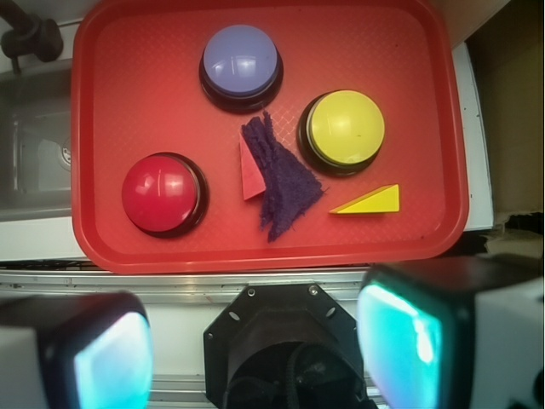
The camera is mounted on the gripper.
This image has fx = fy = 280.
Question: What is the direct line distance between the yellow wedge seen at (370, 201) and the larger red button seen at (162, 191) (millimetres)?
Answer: 191

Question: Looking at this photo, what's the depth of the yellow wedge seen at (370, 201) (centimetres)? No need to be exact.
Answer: 26

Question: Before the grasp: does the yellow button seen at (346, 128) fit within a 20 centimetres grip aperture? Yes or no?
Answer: yes

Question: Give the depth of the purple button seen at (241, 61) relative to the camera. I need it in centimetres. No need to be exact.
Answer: 26

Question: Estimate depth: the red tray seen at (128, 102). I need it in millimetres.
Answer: 289

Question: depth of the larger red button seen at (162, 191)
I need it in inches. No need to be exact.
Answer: 10

